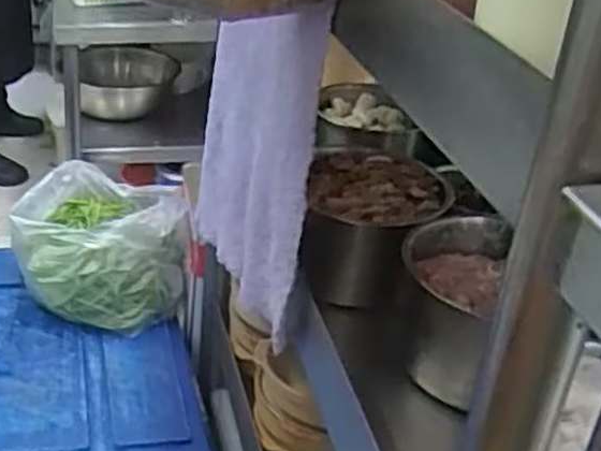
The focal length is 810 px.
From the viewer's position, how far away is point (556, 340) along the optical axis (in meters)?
0.38

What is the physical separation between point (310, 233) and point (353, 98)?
0.34 m

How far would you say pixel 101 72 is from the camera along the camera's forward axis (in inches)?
77.65

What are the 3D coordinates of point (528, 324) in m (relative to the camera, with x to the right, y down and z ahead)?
(0.096, 0.043, 0.384)

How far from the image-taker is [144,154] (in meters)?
1.91

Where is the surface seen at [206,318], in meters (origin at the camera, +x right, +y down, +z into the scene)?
(-0.151, 0.148, 1.292)

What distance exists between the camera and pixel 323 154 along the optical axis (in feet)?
3.08

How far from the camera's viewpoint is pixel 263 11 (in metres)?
0.63

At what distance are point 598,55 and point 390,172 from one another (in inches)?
23.22

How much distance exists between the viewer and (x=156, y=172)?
1.93 metres

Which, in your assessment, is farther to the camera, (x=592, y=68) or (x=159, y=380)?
(x=159, y=380)

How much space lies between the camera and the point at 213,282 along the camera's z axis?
125.0cm

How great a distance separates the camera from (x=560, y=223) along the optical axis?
0.33 meters

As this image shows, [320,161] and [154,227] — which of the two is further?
[154,227]

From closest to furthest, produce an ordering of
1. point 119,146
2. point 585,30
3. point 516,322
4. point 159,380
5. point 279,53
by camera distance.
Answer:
point 585,30, point 516,322, point 279,53, point 159,380, point 119,146

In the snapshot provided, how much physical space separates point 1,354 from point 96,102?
3.073ft

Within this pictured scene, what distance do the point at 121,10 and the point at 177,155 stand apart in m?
0.36

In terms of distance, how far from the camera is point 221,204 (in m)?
0.90

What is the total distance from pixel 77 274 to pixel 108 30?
634mm

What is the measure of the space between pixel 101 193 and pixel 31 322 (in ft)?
0.85

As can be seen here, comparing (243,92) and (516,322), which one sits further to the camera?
(243,92)

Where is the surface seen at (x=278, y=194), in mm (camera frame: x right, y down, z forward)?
(-22, -29, 769)

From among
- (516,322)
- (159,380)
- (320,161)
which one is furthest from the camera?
(159,380)
